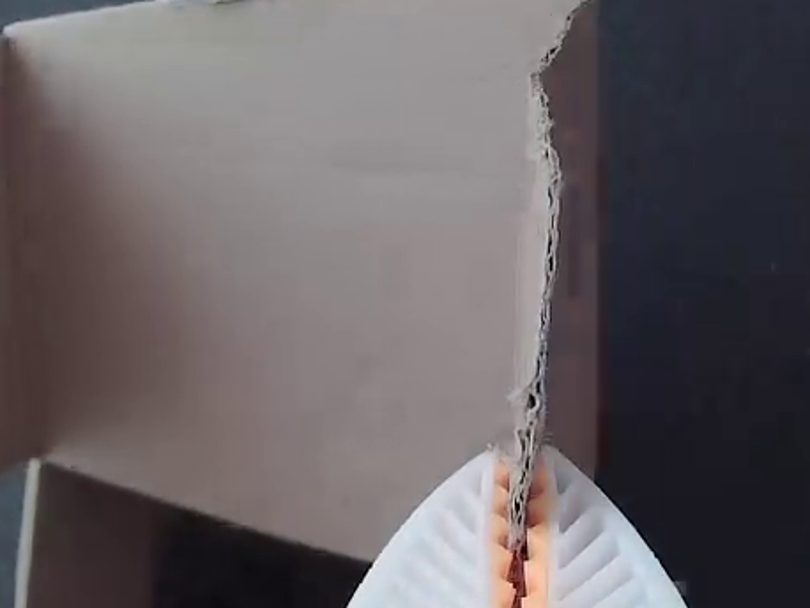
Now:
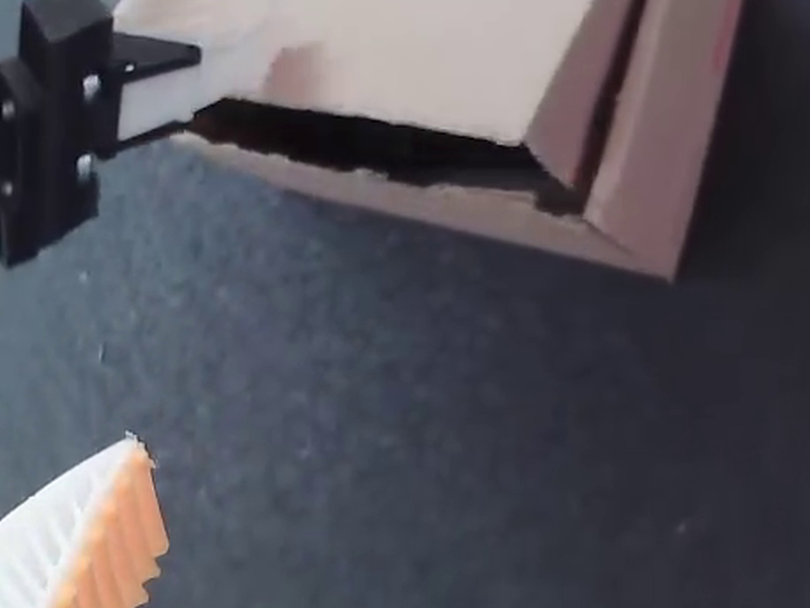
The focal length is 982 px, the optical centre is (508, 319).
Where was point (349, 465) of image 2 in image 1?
out of view
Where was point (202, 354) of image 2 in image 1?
out of view
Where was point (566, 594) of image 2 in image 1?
out of view
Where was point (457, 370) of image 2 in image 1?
out of view
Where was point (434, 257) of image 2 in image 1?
out of view
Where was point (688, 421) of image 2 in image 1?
out of view
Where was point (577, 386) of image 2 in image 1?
out of view
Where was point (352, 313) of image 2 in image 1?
out of view
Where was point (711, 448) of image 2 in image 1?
out of view
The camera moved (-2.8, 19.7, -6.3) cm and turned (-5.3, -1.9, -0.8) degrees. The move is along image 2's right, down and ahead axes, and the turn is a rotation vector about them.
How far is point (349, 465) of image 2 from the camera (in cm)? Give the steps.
In image 1: out of view, so can't triangulate
Depth ≈ 36.8 cm
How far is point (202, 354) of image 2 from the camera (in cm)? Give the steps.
In image 1: out of view, so can't triangulate
Depth ≈ 40.2 cm
